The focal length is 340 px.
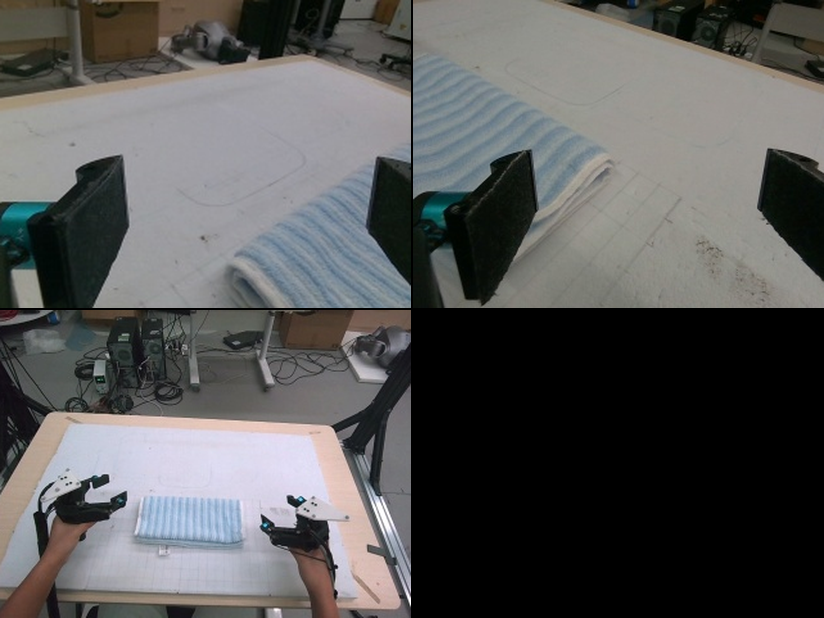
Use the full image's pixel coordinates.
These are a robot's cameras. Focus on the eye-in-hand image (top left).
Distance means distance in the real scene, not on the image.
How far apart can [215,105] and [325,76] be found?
27.2 centimetres

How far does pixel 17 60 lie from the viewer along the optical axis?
2084mm

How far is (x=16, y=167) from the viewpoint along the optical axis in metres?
0.267

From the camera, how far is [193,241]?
22.4 centimetres

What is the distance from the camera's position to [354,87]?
0.555m

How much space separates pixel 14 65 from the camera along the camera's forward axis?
203.0 centimetres

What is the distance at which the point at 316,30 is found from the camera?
3.520 m

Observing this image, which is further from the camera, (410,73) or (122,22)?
(410,73)

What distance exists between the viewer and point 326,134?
38.7 centimetres

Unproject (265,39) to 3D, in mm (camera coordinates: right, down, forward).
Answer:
(280, -531, 1548)

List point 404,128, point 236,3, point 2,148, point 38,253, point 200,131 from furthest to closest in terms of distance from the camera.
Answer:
point 236,3, point 404,128, point 200,131, point 2,148, point 38,253

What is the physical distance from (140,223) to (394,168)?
0.583 ft

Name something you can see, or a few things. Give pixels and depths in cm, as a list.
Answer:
- towel [320,259]: 21.9 cm

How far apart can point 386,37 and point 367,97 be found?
14.792 ft

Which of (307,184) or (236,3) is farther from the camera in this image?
(236,3)

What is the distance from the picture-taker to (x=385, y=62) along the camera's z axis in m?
3.428

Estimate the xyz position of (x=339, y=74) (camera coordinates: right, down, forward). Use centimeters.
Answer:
(24.7, -14.6, 60.8)

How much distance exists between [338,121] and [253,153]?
16.2cm
